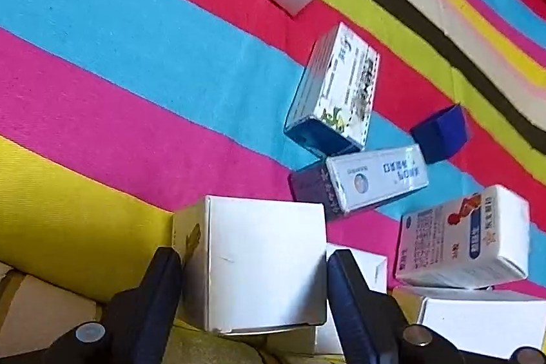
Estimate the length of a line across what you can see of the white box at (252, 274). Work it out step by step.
Real span ≈ 3.8 cm
Edge pixels: (248, 336), (258, 199)
Span in pixels = √((258 − 248)² + (336 − 199)²) = 137 px
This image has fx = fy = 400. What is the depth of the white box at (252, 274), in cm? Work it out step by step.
Distance = focal length × real span / span in pixels = 400 × 3.8 / 137 = 11.1 cm
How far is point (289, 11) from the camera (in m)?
0.23
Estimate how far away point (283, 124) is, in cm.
20.0
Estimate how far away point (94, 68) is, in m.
0.16
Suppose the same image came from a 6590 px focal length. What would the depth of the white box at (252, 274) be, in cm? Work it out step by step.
Distance = focal length × real span / span in pixels = 6590 × 3.8 / 137 = 182.8 cm
